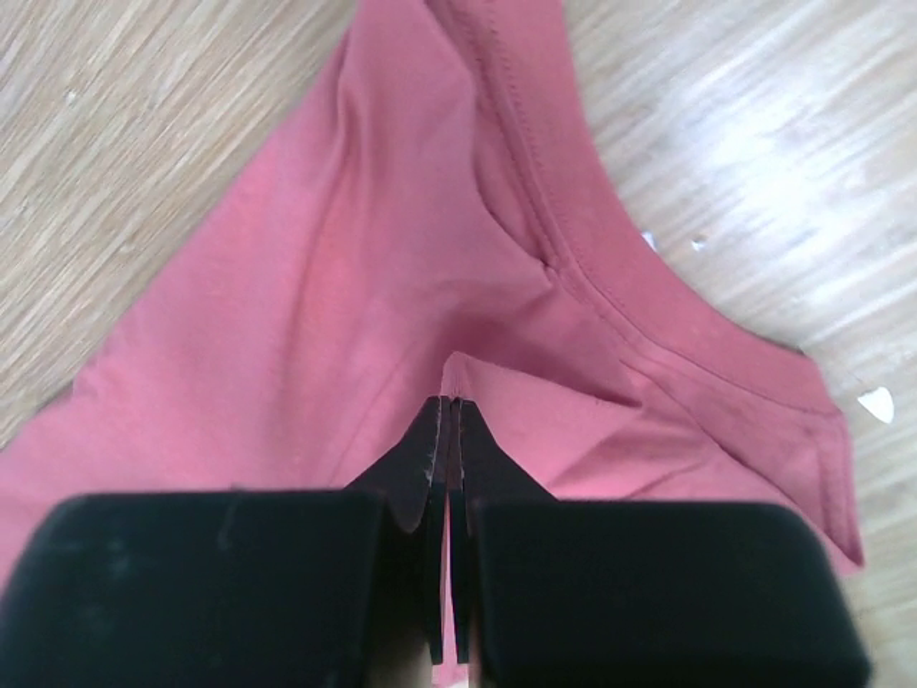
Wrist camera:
To be level with the small white scrap @ (877, 402), the gripper must still advance 3.0 centimetres.
I need to move sideways to line up with the small white scrap @ (877, 402), and the move is 15.2 centimetres to the right.
The cloth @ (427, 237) appears at a camera distance of 19.1 centimetres.
